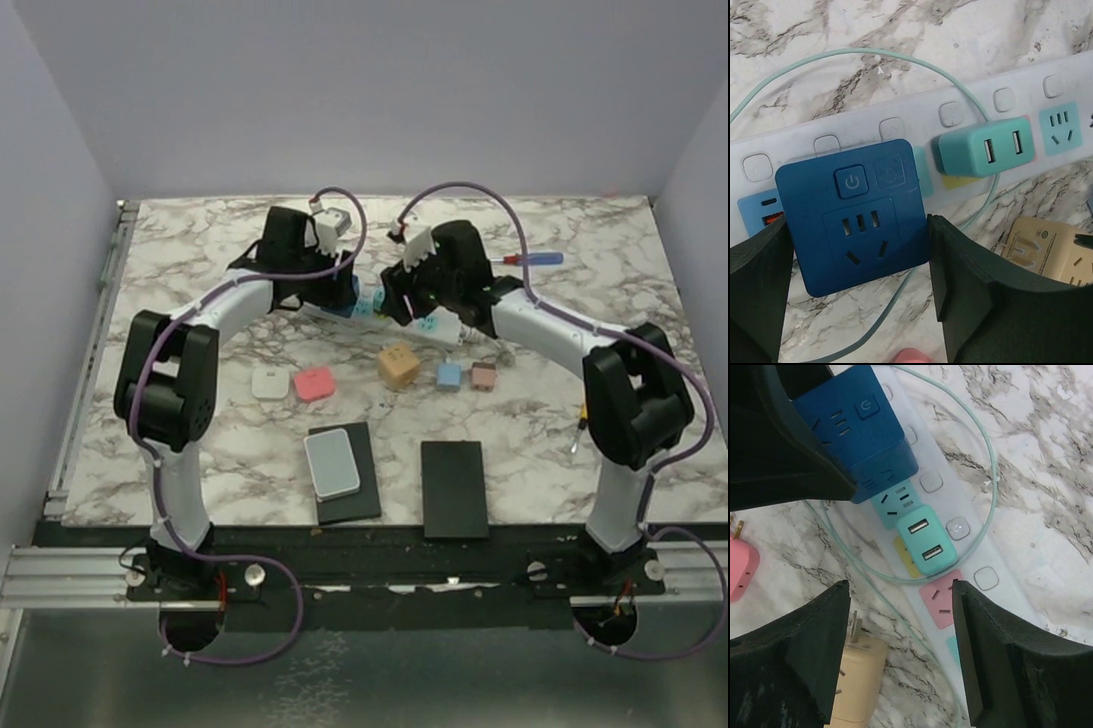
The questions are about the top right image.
Prompt: What's the sideways correction so the jaws line up with the blue adapter plug seen at <853, 189>? (in cm)
Response: 0.4 centimeters to the left

